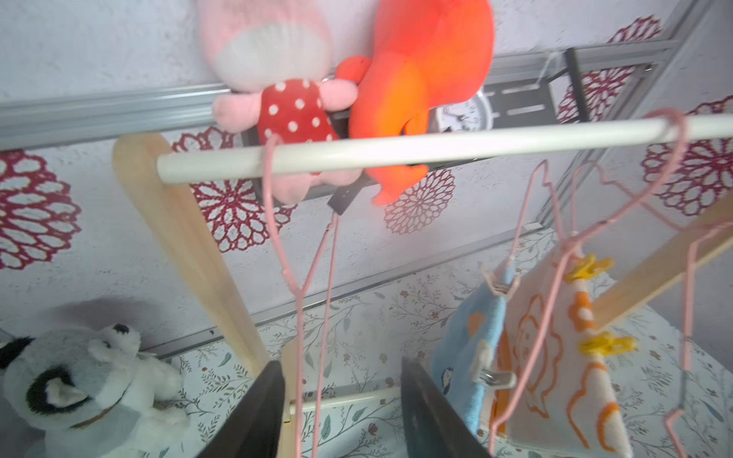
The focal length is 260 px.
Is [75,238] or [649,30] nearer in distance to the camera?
[75,238]

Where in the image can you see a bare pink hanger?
[299, 293]

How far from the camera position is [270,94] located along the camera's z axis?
0.223 meters

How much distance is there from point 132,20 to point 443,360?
1.825 feet

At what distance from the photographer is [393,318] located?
1.777 feet

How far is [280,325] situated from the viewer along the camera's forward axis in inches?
20.86

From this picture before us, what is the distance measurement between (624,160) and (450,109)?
0.579 meters

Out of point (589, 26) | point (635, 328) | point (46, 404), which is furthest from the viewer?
point (635, 328)

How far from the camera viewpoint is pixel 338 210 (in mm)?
270

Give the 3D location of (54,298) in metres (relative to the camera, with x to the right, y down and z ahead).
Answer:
(-0.428, 0.098, 0.371)

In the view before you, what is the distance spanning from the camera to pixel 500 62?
36.7cm

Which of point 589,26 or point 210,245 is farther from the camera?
point 589,26

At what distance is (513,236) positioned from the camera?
27.94 inches

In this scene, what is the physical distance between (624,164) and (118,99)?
3.052ft

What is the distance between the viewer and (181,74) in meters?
0.266

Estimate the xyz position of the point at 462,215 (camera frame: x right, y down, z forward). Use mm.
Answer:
(286, -26, 641)

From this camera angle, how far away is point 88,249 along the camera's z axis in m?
0.347

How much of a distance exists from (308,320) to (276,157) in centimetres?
47.3
